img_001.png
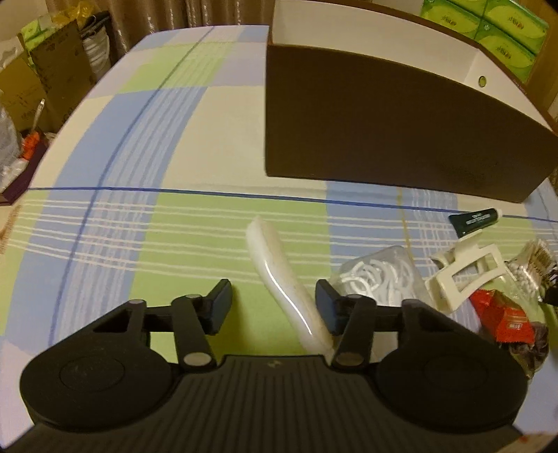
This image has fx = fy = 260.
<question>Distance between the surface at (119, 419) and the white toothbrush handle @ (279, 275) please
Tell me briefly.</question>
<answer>Around 12.5 cm.</answer>
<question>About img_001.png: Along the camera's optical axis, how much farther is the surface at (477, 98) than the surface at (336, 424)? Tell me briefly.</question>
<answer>About 8.3 cm.</answer>
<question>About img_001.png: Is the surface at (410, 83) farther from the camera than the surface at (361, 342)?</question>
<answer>yep</answer>
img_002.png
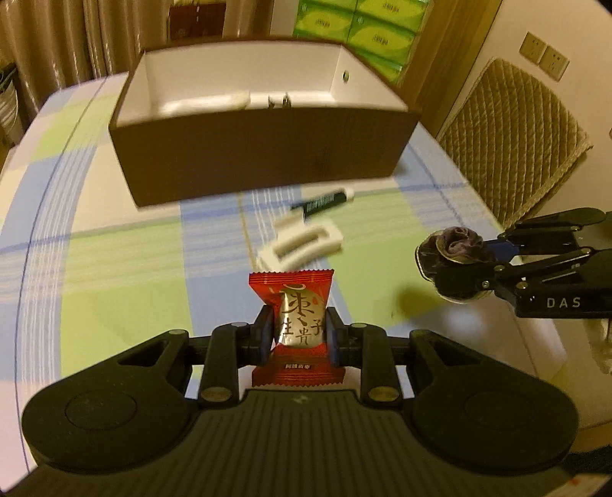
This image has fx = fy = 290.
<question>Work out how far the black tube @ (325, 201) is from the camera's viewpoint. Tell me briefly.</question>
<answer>32.6 cm or so.</answer>
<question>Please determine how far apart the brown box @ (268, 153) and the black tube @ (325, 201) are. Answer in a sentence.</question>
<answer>That's roughly 8.8 cm.</answer>
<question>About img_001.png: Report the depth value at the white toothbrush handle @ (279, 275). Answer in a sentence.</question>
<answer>That's 15.5 cm.</answer>
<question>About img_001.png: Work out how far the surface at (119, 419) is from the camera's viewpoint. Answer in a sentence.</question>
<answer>That's 3.4 cm.</answer>
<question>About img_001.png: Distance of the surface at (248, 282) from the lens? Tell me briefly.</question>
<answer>Roughly 17.2 cm from the viewpoint.</answer>
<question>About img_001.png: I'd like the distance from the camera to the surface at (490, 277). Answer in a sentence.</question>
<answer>Its depth is about 14.8 cm.</answer>
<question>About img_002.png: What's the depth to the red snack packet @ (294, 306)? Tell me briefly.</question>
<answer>13.4 cm or so.</answer>
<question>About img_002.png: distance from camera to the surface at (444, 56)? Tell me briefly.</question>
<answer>Roughly 66.2 cm from the viewpoint.</answer>
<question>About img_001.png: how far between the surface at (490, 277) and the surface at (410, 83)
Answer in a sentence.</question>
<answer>I get 15.5 cm.</answer>
